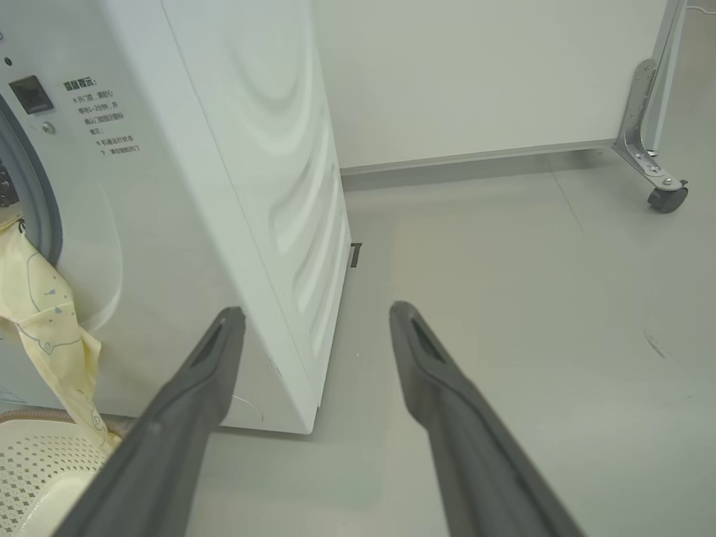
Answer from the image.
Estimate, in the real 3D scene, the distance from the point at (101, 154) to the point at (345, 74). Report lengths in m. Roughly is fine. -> 0.67m
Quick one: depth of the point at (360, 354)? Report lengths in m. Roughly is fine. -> 0.61m
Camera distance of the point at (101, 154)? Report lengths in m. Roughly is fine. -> 0.22m
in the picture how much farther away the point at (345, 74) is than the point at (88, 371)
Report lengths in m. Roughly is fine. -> 0.40m
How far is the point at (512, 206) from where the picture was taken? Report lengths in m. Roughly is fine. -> 0.86m
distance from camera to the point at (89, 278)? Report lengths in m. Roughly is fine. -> 0.34m
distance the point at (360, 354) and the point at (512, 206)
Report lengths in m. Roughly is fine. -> 0.50m
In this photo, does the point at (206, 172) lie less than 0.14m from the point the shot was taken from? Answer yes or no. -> no
